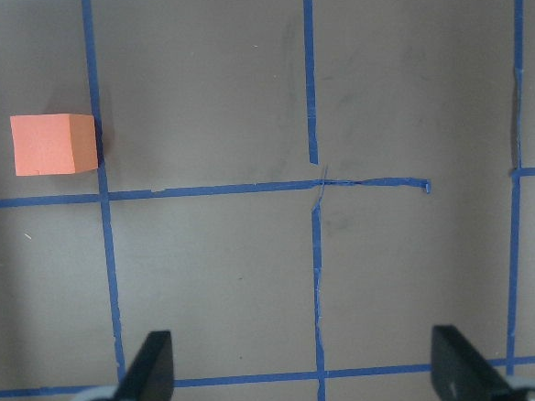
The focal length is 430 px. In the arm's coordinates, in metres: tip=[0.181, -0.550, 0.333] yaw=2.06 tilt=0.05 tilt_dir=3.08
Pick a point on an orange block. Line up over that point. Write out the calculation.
Orange block: at (52, 143)
Where the gripper would land: (273, 217)
Offset right in the picture: about -0.220 m
Offset up in the picture: about 0.089 m
Picture right, in the arm's axes = (cos(yaw), sin(yaw)) = (cos(2.06), sin(2.06)) = (-0.470, 0.883)
Picture up, in the arm's axes = (-sin(yaw), cos(yaw)) = (-0.883, -0.470)
Move = offset right * picture right + offset up * picture up = -0.220 * (-0.470, 0.883) + 0.089 * (-0.883, -0.470) = (0.025, -0.236) m
Goal = tip + move = (0.181, -0.550) + (0.025, -0.236) = (0.206, -0.786) m
Distance to move = sqrt(0.025^2 + (-0.236)^2) = 0.237 m
Lined up to begin with (within 0.02 m)? 0.237 >= 0.02, so no
